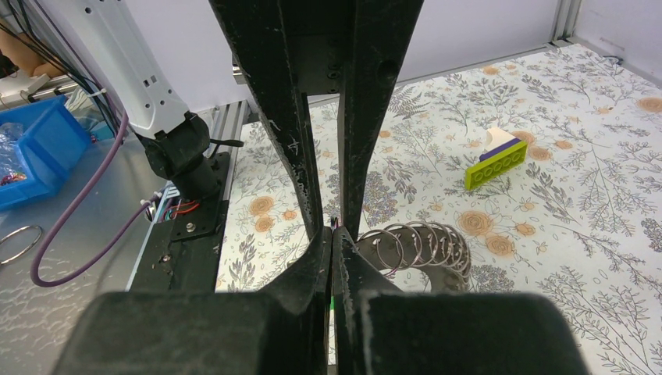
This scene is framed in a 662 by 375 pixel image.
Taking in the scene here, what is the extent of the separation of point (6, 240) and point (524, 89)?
3.130 ft

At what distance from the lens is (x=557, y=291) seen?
33.6 cm

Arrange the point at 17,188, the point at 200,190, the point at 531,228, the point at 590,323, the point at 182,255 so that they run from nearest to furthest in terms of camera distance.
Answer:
the point at 590,323
the point at 531,228
the point at 182,255
the point at 200,190
the point at 17,188

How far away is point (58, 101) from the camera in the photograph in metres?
0.723

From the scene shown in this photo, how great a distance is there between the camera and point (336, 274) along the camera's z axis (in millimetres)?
91

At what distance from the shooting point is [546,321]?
32 millimetres

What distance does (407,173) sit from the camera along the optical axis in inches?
19.87

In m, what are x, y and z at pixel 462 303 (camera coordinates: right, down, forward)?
(0.013, 0.011, 0.033)

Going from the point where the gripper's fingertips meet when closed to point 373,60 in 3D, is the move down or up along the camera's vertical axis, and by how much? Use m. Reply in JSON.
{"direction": "up", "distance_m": 0.063}

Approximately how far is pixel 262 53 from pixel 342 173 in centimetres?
5.9

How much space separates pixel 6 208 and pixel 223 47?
53.8 centimetres

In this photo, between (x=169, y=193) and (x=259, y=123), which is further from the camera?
(x=259, y=123)

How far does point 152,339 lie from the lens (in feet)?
0.102

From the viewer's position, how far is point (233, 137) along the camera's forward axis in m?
0.680

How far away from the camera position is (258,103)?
121 millimetres

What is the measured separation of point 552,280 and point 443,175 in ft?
0.633

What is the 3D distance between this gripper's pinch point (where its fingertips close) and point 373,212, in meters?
0.318

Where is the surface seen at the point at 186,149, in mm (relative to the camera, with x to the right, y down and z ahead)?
(-208, -59, 476)

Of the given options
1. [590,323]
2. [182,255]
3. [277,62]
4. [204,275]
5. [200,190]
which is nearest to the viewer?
[277,62]

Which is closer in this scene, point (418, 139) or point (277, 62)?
point (277, 62)

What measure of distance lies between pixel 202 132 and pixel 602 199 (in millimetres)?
530

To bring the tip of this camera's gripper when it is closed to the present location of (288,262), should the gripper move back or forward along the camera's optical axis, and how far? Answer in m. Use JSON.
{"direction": "forward", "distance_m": 0.282}

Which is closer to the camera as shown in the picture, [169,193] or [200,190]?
[200,190]

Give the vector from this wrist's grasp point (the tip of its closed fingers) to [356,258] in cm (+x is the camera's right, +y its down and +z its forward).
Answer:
(0.8, 0.2, -4.7)

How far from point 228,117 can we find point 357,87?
68.3cm

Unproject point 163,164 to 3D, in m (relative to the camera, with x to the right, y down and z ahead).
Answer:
(-0.237, -0.037, 0.466)

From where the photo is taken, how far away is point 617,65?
0.587 meters
